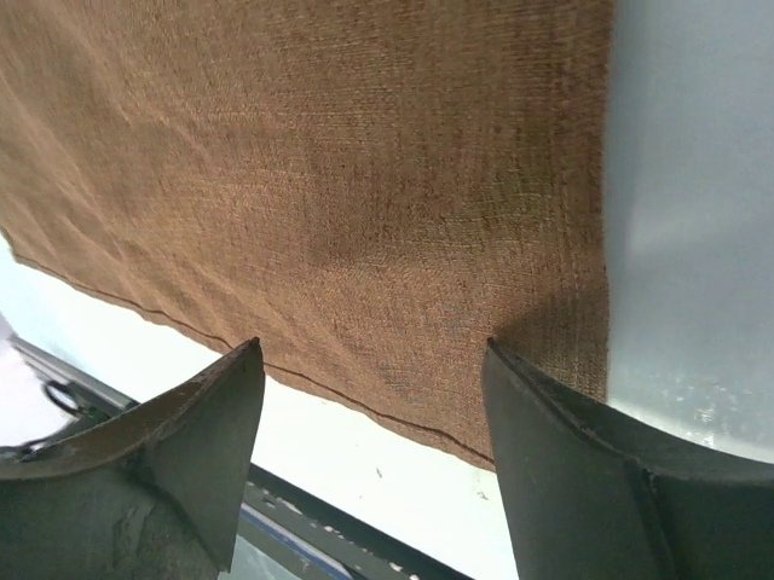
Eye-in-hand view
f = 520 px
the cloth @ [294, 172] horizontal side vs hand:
Left
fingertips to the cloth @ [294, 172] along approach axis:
5 cm
